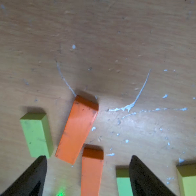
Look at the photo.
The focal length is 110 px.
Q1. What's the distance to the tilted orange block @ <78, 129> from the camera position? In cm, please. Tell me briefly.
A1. From where the picture was taken, the tilted orange block @ <78, 129> is about 13.0 centimetres away.

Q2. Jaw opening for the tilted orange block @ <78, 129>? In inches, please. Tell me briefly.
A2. To fit around the tilted orange block @ <78, 129>, the fingers should spread 1.1 inches.

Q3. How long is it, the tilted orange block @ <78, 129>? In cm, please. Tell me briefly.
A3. Physically, the tilted orange block @ <78, 129> is about 9.4 centimetres in length.

